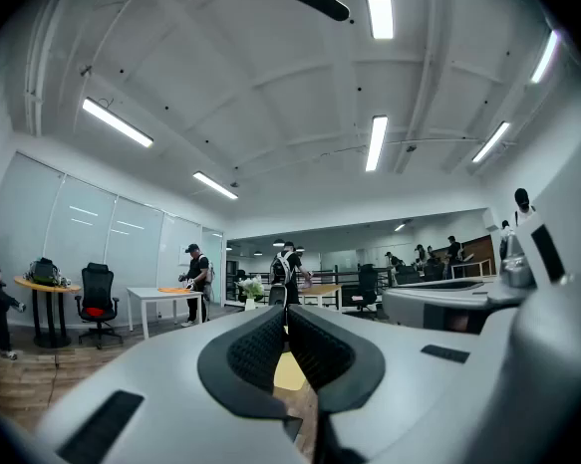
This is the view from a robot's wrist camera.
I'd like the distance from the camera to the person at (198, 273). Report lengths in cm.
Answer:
In camera coordinates, the person at (198, 273) has a depth of 228.6 centimeters.
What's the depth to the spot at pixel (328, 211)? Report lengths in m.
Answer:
From where the picture was taken, the spot at pixel (328, 211) is about 3.679 meters away.
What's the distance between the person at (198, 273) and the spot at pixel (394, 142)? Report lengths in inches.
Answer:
From the person at (198, 273) to the spot at pixel (394, 142) it is 151.5 inches.
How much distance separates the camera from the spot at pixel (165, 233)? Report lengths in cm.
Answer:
Along the camera's viewing axis, the spot at pixel (165, 233) is 266.0 centimeters out.
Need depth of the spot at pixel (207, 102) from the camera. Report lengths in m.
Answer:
From the viewpoint of this photo, the spot at pixel (207, 102) is 1.793 meters away.
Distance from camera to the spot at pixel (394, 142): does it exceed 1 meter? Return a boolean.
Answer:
true
